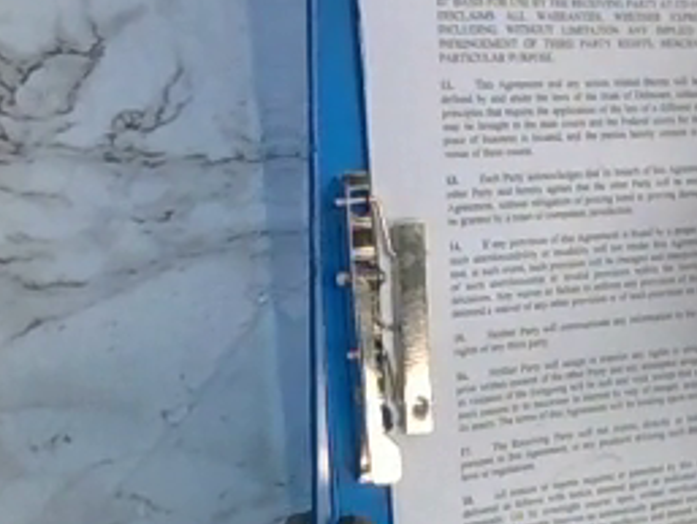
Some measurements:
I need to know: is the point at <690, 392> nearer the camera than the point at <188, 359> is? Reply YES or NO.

NO

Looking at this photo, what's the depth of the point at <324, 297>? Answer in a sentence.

It's 33.9 centimeters away.

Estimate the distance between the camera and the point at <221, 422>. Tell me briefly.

Somewhere near 32.9 centimeters.

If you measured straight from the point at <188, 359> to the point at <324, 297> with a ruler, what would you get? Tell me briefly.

About 4.7 centimeters, straight-line.

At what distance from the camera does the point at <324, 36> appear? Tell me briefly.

Roughly 34.1 centimeters.

